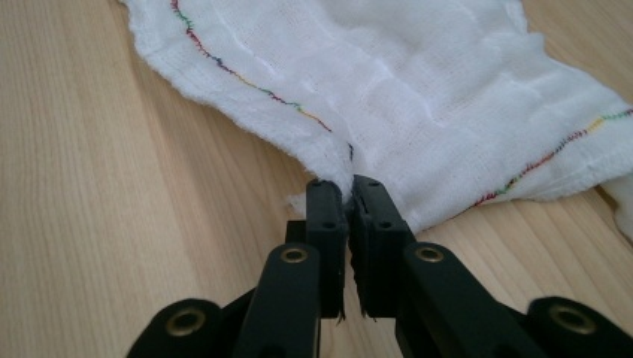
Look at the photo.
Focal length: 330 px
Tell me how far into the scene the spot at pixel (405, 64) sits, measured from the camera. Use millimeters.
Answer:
181 mm, roughly.
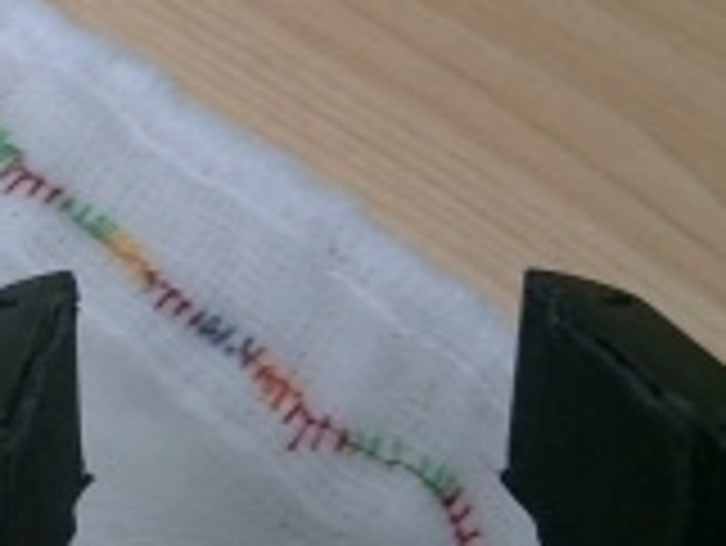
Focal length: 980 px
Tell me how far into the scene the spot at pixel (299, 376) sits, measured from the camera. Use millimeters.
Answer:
132 mm, roughly.
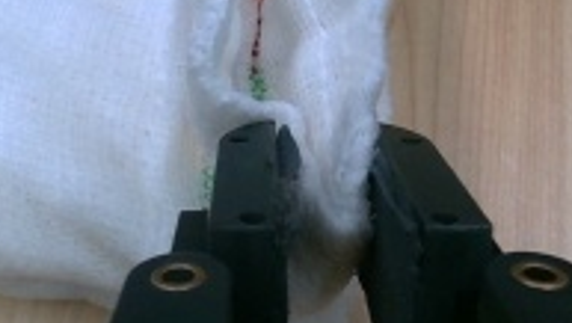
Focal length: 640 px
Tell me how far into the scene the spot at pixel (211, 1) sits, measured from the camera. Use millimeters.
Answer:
107 mm, roughly.
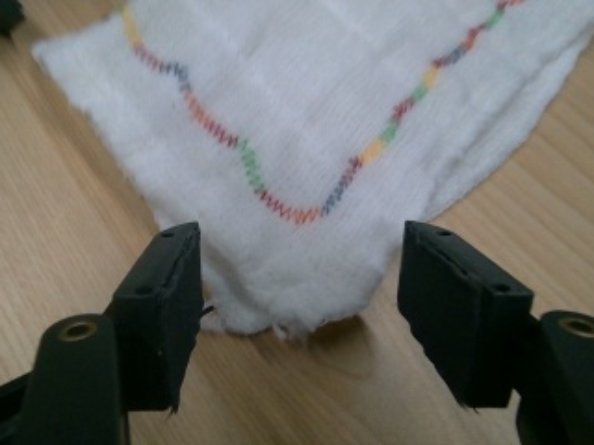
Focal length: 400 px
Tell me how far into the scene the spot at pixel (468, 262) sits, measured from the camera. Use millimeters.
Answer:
79 mm, roughly.
